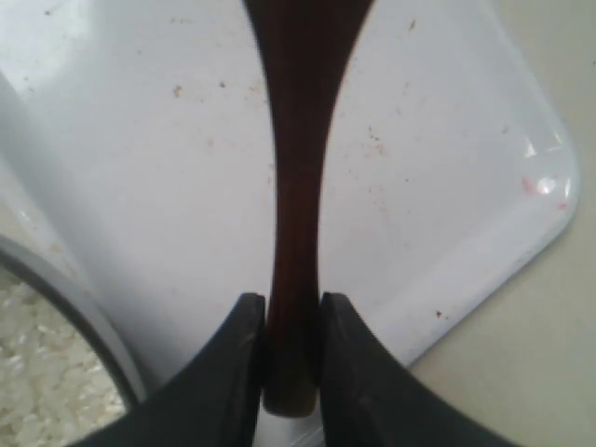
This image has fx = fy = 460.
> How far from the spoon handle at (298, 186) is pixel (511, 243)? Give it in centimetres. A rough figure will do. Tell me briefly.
Around 13 centimeters.
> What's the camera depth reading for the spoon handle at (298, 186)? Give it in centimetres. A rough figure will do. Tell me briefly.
Approximately 9 centimeters.
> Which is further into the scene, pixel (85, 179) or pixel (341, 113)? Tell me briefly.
That would be pixel (341, 113).
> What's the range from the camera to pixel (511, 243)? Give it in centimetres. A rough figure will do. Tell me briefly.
It's roughly 19 centimeters from the lens.
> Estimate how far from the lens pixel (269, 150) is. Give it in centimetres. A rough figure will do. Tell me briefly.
Around 17 centimeters.
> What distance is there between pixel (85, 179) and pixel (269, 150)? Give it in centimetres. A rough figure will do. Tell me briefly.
Around 6 centimeters.
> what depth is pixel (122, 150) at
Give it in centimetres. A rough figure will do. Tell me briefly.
Its depth is about 15 centimeters.
